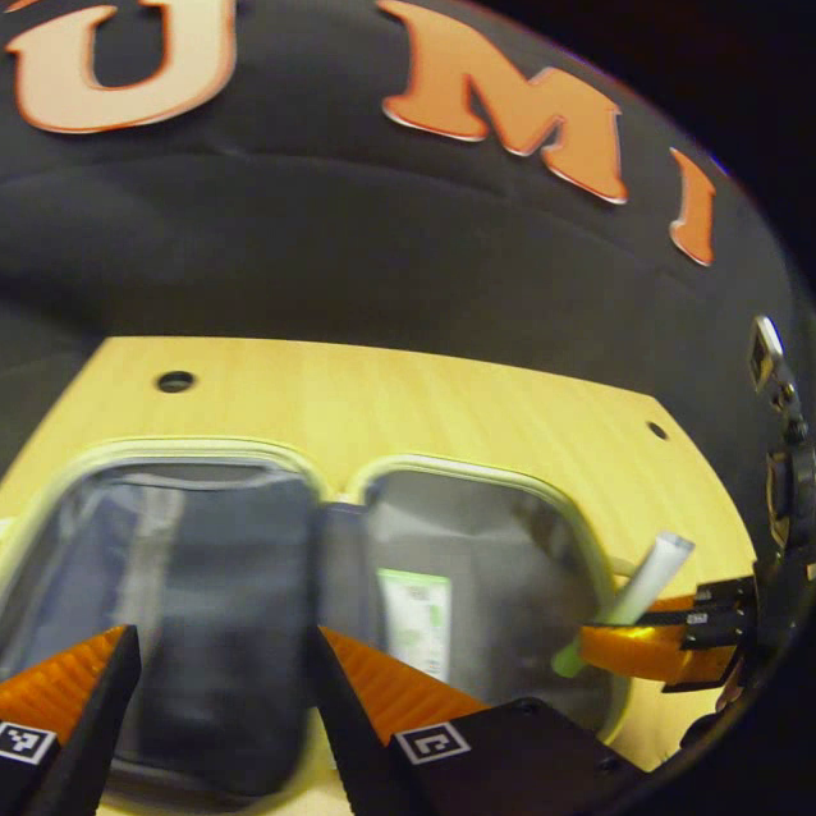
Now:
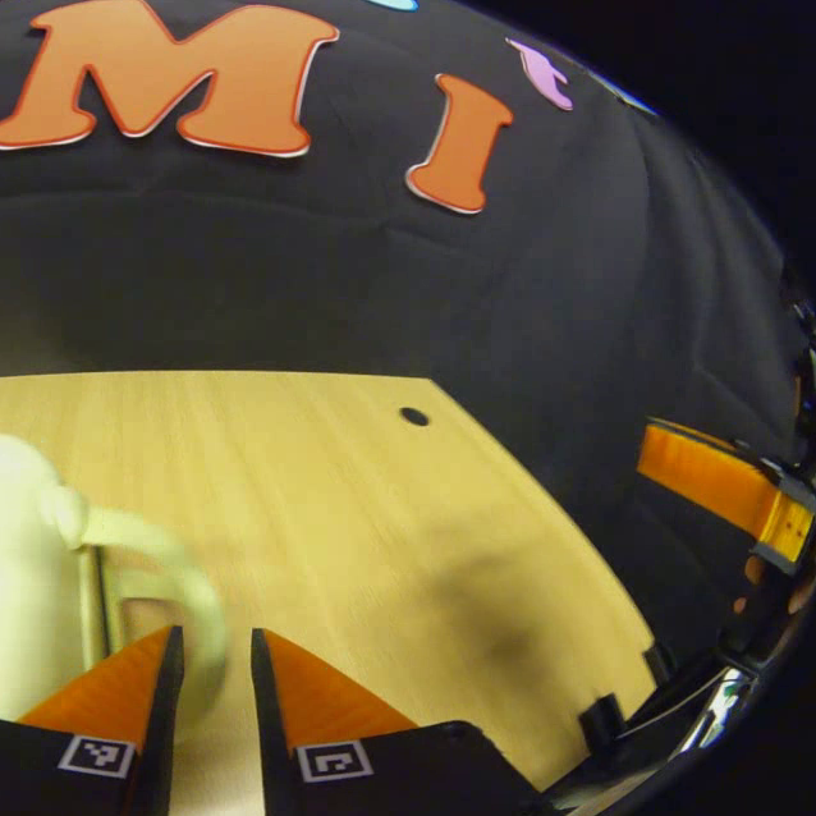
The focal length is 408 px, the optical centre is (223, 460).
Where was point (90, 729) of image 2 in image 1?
on the gripper
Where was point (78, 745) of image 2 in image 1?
on the gripper
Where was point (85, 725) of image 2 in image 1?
on the gripper
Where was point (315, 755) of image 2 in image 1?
on the gripper
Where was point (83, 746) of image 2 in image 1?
on the gripper
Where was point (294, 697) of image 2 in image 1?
on the gripper
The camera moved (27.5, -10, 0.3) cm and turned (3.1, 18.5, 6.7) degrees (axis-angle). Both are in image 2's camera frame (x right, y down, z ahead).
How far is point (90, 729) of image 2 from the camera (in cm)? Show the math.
Match in image 1: it moves with the camera, so can't triangulate
Depth by eye ≈ 6.9 cm
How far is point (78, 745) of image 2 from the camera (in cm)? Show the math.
Match in image 1: it moves with the camera, so can't triangulate
Depth by eye ≈ 6.0 cm
